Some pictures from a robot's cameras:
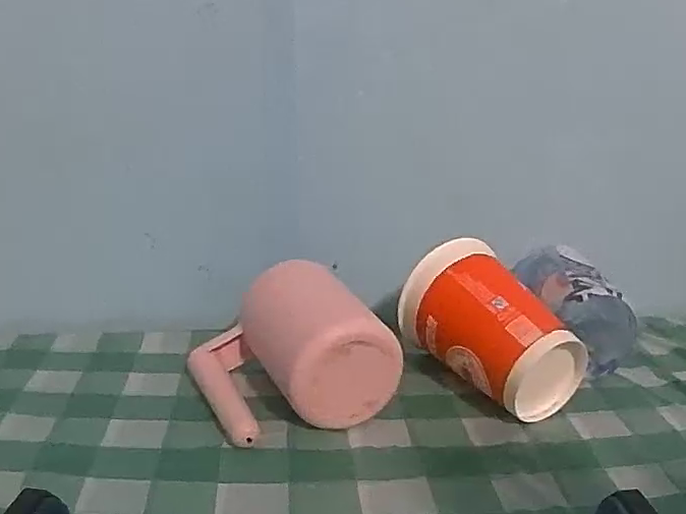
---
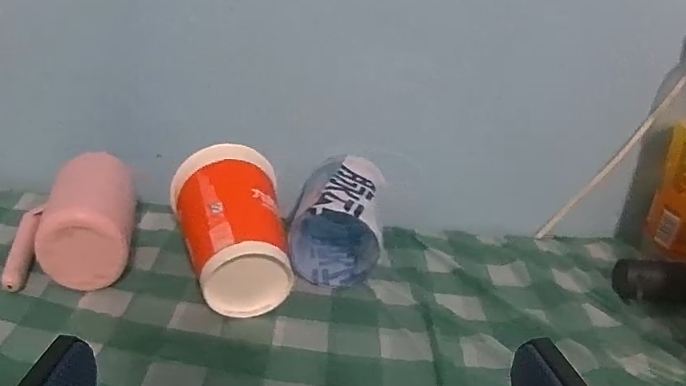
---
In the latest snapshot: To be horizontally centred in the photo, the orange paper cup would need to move right.
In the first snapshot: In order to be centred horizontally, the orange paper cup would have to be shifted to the left.
